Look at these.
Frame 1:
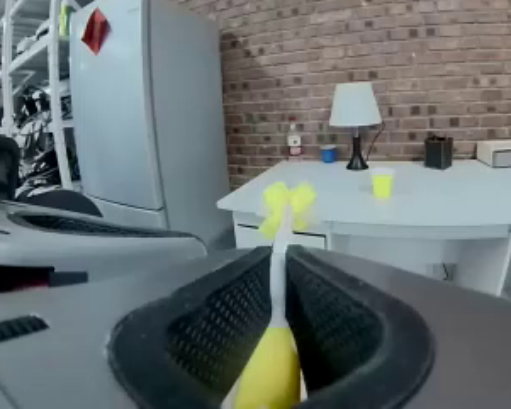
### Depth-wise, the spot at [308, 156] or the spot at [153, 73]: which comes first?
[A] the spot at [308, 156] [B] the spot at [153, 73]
[B]

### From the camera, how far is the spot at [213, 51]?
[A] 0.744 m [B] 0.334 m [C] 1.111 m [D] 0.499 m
[C]

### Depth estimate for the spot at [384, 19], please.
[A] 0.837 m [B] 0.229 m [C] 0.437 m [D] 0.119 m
[A]

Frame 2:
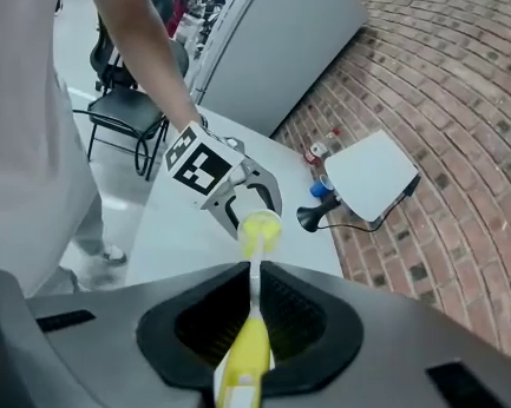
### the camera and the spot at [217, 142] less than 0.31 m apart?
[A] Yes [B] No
[A]

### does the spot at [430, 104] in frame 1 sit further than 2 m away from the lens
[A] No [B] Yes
[A]

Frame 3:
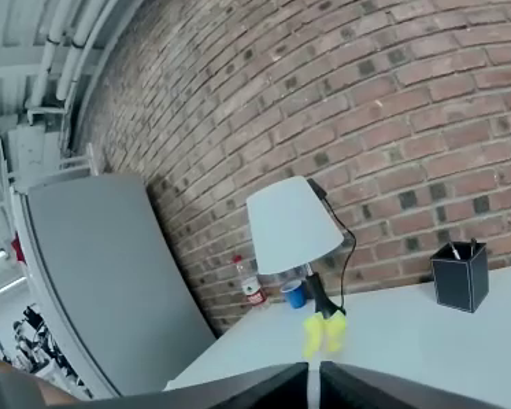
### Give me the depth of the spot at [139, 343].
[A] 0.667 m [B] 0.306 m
[A]

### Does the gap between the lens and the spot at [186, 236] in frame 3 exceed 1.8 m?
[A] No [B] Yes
[A]

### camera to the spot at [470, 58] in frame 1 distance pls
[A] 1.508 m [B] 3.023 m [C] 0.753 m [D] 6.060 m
[C]

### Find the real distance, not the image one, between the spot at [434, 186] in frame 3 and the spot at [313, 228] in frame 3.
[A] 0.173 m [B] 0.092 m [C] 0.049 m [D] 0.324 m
[D]

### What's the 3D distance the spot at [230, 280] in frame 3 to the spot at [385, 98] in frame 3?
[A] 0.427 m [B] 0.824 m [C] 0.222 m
[B]

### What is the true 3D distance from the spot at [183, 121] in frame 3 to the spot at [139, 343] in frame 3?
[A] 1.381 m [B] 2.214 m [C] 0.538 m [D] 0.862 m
[D]

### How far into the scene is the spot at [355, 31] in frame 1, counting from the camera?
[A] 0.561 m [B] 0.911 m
[B]

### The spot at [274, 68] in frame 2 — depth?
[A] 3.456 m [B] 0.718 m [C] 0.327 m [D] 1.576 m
[B]

